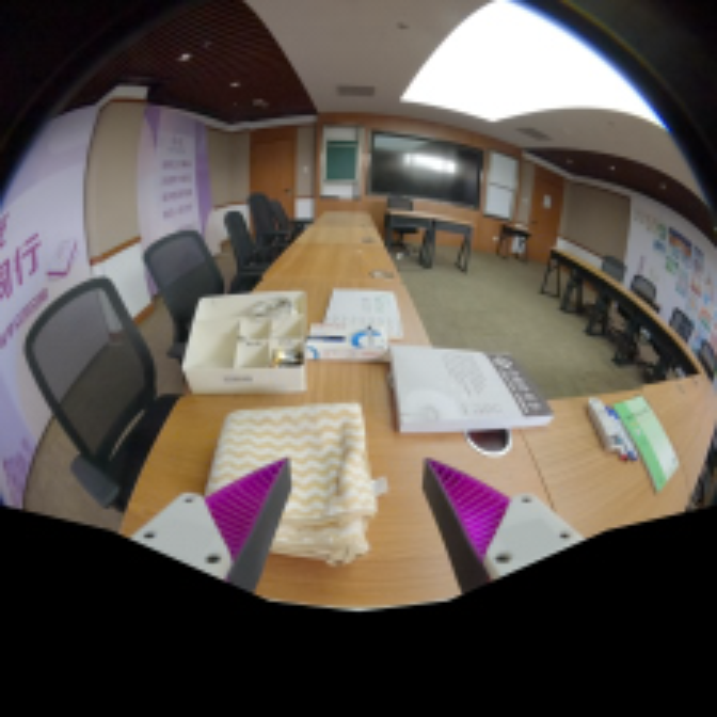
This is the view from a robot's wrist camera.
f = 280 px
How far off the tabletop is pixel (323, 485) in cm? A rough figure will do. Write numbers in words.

five centimetres

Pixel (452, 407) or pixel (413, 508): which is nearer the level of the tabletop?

pixel (413, 508)

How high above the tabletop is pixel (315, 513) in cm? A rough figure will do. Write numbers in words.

four centimetres

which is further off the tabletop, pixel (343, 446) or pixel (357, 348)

pixel (343, 446)

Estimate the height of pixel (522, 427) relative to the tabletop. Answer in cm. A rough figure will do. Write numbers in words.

zero centimetres

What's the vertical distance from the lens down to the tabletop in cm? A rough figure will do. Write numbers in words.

thirty-two centimetres

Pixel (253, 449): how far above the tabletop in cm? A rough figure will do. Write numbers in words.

six centimetres

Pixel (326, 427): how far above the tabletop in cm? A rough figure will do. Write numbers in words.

six centimetres

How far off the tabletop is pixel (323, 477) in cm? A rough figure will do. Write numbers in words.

five centimetres

